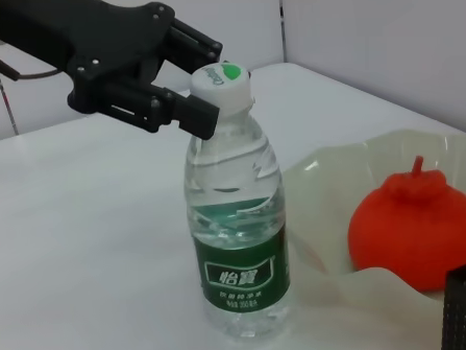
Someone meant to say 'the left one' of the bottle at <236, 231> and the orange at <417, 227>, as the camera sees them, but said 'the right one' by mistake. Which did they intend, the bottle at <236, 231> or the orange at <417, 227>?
the bottle
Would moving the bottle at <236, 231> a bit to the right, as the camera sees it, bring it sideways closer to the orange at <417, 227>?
yes
